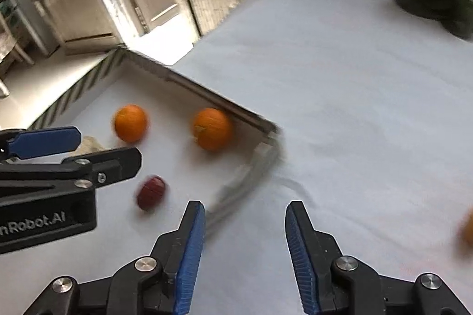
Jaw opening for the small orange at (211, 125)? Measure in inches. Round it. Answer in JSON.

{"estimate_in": 1}

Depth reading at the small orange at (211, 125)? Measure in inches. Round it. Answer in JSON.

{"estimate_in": 8}

